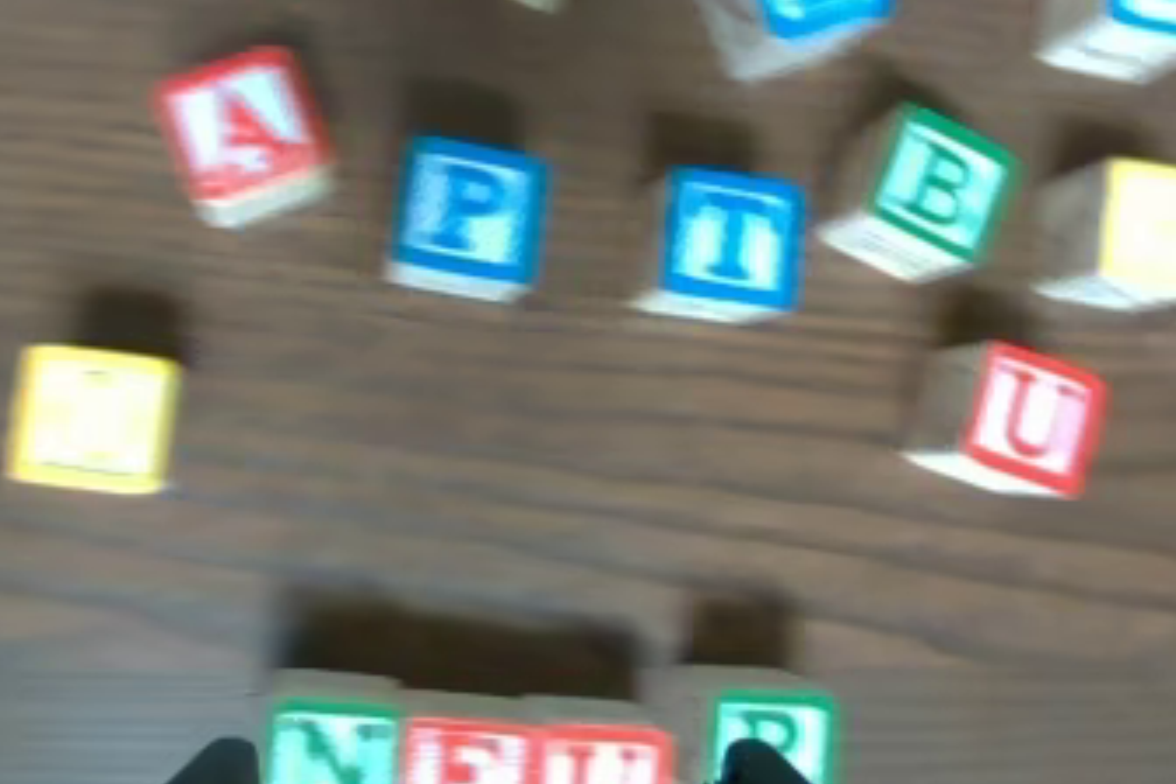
The width of the blue block seen at (474, 190) is 1.2 inches.
Width-wise, the red-framed cube seen at (239, 117) comes in at 1.3 inches.
Side to side, the width of the yellow block seen at (92, 421) is about 1.3 inches.
The camera sees the red-framed cube seen at (239, 117) at a depth of 9.9 inches.
